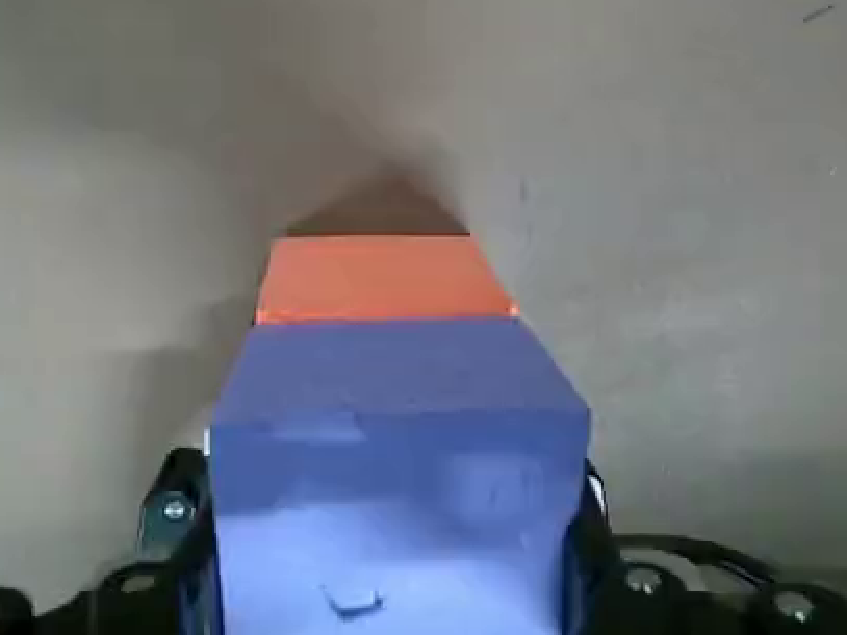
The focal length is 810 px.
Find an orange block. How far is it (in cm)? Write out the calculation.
Location: (390, 277)
Endpoints: (263, 280), (496, 280)
Size in the image = 496 - 263 = 233 px
True size ≈ 5.9 cm
Depth = focal length · true size / size in the image = 810 · 5.9 / 233 = 20.5 cm
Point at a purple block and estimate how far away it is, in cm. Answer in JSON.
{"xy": [398, 471], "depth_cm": 12.0}
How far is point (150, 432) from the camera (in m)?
0.247
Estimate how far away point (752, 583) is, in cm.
28.1
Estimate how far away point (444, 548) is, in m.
0.123
